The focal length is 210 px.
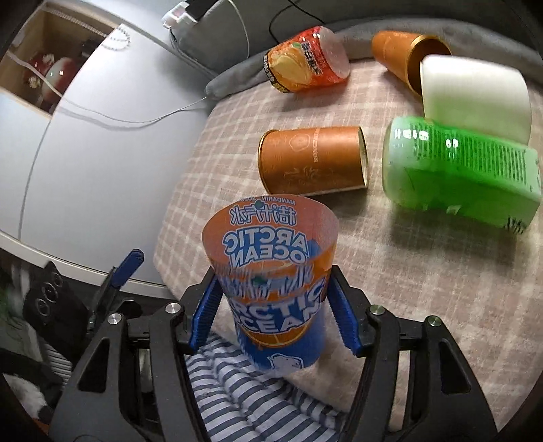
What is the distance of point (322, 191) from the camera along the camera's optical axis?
0.172 meters

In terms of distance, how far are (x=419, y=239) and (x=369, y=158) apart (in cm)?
9.1

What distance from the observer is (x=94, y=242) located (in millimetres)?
382

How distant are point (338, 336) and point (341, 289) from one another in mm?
86

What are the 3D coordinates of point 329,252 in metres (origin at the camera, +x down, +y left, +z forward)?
(0.016, -0.025, 0.090)

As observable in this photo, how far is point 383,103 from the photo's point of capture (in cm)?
18.5

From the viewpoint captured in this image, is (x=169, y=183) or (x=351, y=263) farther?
(x=169, y=183)

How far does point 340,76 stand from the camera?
0.694 ft

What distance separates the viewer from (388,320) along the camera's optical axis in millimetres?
65

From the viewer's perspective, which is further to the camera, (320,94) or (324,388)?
(320,94)

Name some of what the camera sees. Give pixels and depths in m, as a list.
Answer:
- copper cup (312, 160): 0.154 m
- orange snack cup (305, 61): 0.198 m
- checked blanket (424, 272): 0.119 m

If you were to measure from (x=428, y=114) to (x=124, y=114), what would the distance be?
57.0 cm

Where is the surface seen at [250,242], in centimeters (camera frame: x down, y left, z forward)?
(1.2, 0.9, 8.9)

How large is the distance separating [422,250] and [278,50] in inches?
10.99

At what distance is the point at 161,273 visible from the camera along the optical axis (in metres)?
0.370

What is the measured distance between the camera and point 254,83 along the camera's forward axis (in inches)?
14.69

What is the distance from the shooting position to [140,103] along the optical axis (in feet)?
1.286

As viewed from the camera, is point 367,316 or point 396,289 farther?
point 396,289
